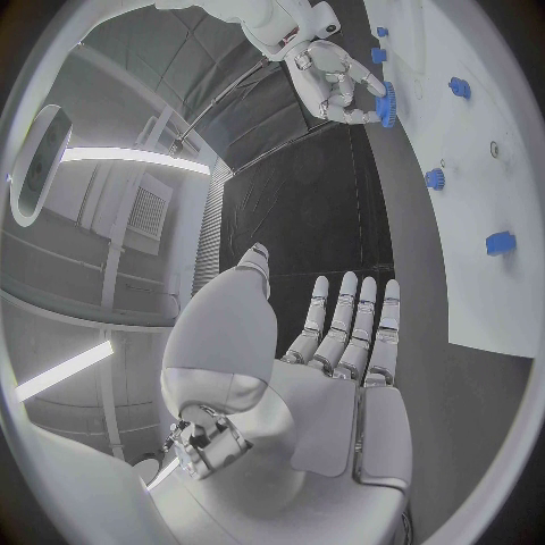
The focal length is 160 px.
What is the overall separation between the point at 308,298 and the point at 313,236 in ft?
0.860

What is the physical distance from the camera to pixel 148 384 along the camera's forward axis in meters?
1.780

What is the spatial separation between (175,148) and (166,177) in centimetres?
163.7

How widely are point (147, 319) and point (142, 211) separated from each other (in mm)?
1170

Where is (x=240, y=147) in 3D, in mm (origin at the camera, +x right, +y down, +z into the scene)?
(-296, -883, 1164)

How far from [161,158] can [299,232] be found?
1467mm

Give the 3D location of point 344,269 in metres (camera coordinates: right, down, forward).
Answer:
(0.330, -0.013, 0.678)

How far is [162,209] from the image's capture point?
6.095ft

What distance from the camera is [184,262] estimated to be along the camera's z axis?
200.0cm

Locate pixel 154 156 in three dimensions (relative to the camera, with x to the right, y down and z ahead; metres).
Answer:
(-1.159, -0.913, 1.079)

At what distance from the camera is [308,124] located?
91.9 centimetres

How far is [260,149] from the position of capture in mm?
1177

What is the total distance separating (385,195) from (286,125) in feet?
3.053

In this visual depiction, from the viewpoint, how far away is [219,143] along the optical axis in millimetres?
1130

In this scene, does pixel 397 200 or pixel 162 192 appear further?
pixel 162 192

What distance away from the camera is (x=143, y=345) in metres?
1.738

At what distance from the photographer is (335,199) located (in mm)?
732

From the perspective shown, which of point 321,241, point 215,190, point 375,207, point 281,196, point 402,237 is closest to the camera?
point 402,237

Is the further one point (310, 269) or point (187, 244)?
point (187, 244)

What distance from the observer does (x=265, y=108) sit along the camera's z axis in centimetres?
83.6

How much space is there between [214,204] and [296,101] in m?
1.345

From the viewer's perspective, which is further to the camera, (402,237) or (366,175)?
(366,175)

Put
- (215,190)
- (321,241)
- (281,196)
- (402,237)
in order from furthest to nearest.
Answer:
1. (215,190)
2. (281,196)
3. (321,241)
4. (402,237)
